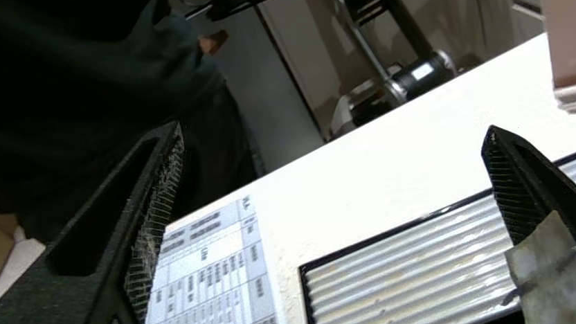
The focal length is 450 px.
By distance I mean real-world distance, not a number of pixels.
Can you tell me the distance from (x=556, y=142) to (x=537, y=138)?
1.6 centimetres

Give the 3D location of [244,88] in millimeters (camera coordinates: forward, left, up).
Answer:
(1691, 163, 275)

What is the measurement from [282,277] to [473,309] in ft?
0.862

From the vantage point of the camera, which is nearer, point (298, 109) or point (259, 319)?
point (259, 319)

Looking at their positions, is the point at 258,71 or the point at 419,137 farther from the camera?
the point at 258,71

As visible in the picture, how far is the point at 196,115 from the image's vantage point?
624 mm

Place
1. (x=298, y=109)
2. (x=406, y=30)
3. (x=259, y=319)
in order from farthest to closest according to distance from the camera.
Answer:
1. (x=298, y=109)
2. (x=406, y=30)
3. (x=259, y=319)

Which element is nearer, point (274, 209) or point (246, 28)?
point (274, 209)

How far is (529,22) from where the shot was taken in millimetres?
1280

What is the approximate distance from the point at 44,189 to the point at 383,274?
1.701 feet

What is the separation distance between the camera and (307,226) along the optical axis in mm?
428

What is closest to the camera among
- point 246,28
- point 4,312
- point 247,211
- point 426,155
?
point 4,312

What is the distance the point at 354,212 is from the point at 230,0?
952 millimetres

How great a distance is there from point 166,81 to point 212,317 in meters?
0.326

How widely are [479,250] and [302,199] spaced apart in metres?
0.305

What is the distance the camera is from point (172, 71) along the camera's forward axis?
606mm

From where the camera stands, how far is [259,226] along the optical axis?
460 millimetres

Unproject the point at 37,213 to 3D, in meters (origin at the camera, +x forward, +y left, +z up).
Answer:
(0.587, 0.323, -0.067)

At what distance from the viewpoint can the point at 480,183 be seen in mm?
378

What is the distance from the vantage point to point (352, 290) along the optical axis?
0.173 m

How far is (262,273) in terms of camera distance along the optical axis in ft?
1.338

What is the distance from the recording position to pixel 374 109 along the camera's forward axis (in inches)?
56.81

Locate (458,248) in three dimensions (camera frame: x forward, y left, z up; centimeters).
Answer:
(16.6, -6.3, -3.2)
